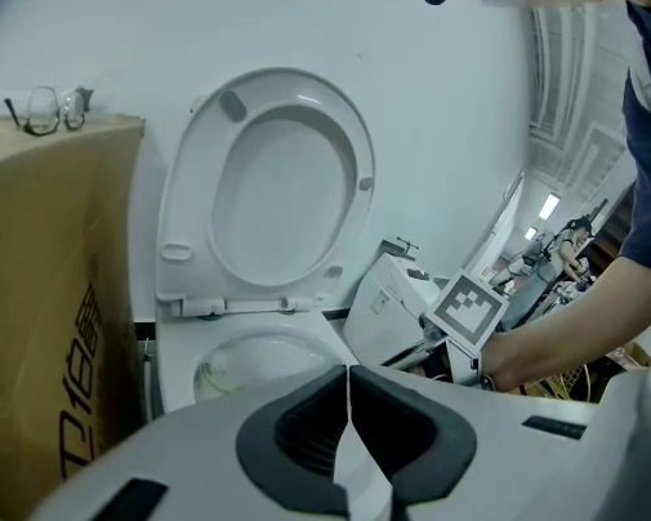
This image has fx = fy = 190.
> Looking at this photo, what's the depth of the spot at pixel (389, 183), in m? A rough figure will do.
0.77
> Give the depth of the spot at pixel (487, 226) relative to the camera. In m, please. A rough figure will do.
2.16
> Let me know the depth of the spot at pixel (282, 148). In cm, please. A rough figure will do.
27
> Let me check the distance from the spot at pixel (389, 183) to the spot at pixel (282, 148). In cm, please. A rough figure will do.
62
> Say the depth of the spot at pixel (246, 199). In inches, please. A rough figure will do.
11
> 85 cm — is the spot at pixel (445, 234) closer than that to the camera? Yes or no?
No
